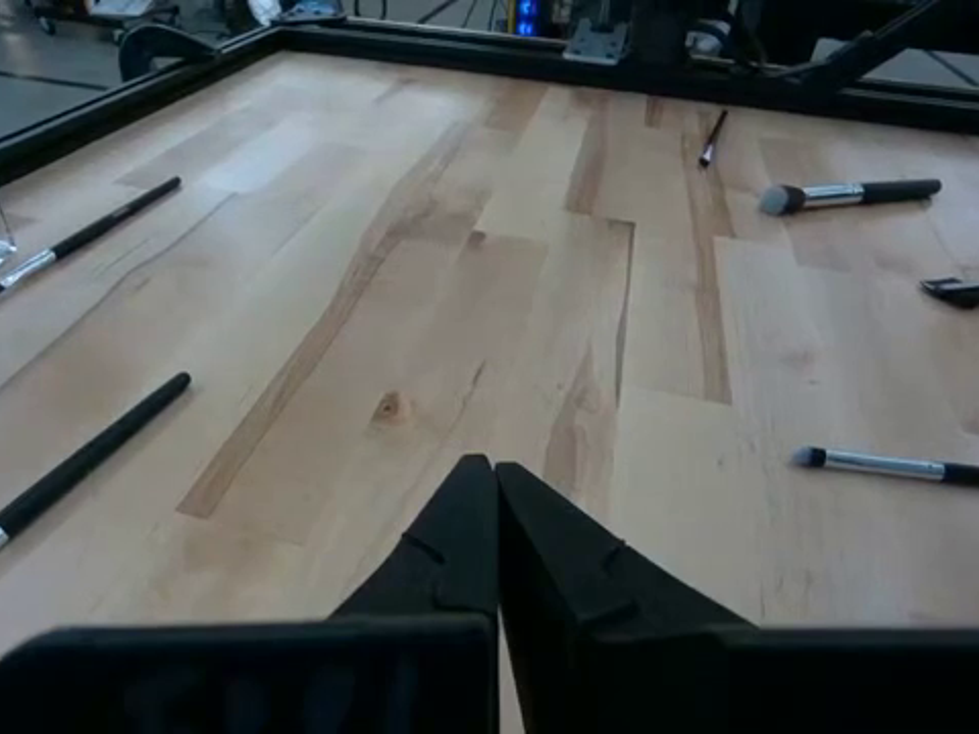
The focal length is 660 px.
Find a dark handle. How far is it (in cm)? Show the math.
Location: (78, 465)
Endpoints: (3, 526), (189, 377)
Size in pixels = sqrt((189 - 3)^2 + (526 - 377)^2) = 238 px
Actual size: about 7.9 cm
Distance = focal length * actual size / size in pixels = 660 * 7.9 / 238 = 21.9 cm
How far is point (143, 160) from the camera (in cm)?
42.4
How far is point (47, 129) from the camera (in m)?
0.413
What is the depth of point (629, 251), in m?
0.357
